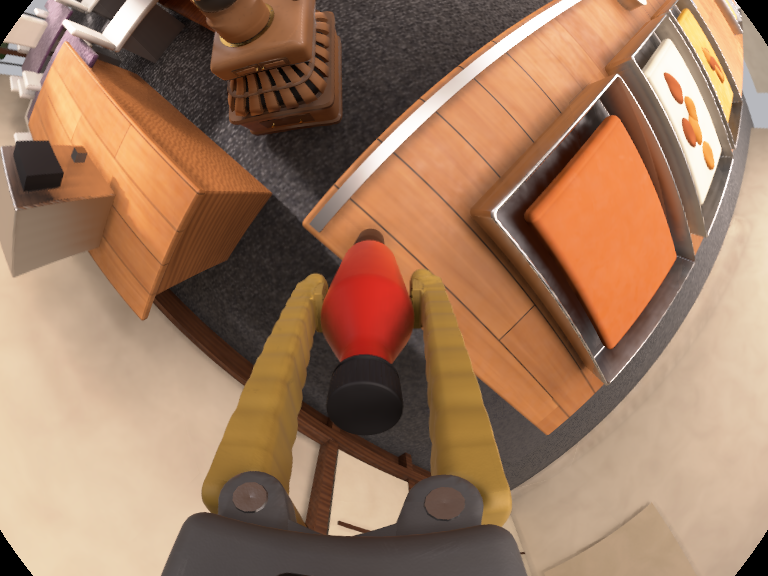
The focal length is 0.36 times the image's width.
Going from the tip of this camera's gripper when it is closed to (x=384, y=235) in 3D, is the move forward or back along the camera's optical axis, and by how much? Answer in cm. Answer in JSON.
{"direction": "forward", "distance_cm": 36.9}

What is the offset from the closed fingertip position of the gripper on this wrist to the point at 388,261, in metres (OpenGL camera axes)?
(0.017, 0.031, -0.018)

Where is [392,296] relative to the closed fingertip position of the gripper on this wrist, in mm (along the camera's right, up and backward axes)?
(18, 1, 55)

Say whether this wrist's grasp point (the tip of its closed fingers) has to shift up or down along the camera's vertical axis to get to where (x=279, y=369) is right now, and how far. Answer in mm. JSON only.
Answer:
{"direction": "down", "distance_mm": 28}

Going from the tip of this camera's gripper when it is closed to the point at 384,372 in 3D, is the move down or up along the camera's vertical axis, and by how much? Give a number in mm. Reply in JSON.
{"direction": "down", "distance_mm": 30}

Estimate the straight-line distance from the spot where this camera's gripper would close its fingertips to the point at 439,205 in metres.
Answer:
0.42

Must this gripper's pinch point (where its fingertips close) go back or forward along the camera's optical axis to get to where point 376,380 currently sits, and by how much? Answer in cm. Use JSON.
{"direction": "back", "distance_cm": 12.5}

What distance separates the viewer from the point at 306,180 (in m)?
1.39

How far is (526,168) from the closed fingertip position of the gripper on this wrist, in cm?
44.5

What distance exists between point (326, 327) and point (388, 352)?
52mm

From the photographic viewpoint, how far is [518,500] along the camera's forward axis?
87.69 inches

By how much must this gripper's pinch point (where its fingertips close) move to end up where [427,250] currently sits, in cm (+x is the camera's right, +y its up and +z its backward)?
(11.2, 9.2, -38.2)

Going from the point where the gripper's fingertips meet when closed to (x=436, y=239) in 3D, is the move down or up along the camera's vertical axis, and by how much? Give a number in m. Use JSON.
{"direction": "up", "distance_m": 0.117}

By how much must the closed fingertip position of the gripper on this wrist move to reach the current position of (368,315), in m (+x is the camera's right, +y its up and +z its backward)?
(0.004, -0.009, 0.075)

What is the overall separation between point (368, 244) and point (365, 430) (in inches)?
8.92

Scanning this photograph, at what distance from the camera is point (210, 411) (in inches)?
48.71

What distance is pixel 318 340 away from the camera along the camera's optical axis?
1685 millimetres

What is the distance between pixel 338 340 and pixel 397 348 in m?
0.04

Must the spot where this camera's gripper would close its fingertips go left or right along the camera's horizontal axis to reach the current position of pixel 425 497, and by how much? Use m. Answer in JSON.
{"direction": "right", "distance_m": 0.022}

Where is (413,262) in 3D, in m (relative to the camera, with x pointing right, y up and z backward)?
(0.068, 0.058, -0.623)
